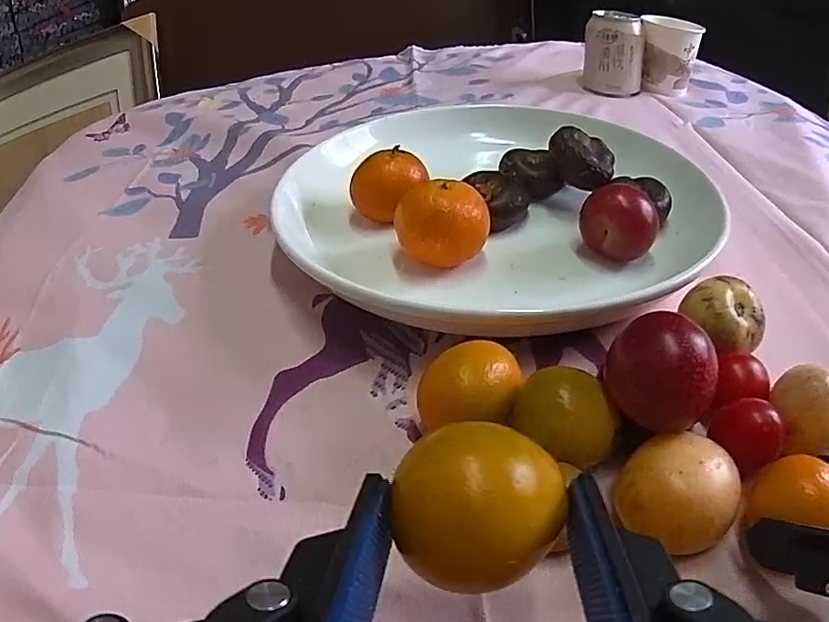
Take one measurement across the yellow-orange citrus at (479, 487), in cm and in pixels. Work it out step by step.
Actual size ~ 3.6 cm
Edges: (476, 593), (482, 421)
Size in the image = sqrt((482 - 476)**2 + (593 - 421)**2) = 172 px
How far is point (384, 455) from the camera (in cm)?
20.4
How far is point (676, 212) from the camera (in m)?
0.316
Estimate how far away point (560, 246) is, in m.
0.300
